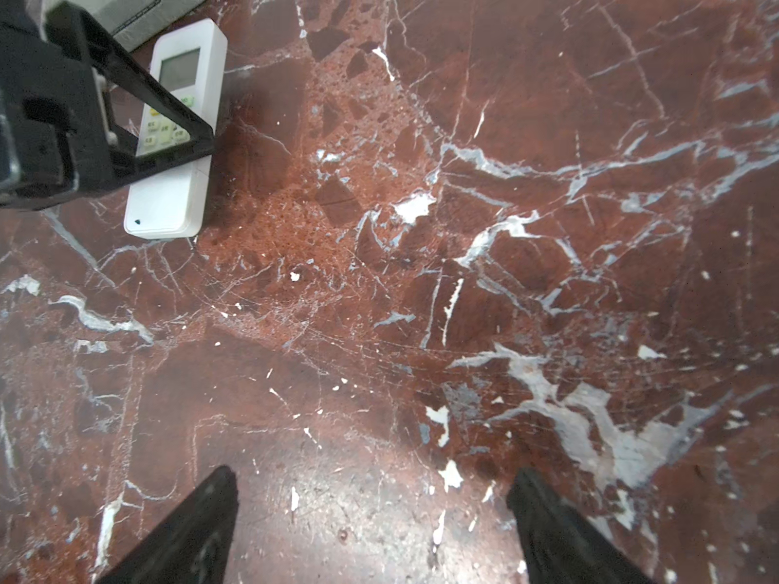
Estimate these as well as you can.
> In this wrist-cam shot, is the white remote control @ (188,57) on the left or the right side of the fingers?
left
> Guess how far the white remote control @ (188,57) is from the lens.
approx. 20.9 cm
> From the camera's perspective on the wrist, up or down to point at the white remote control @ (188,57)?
up
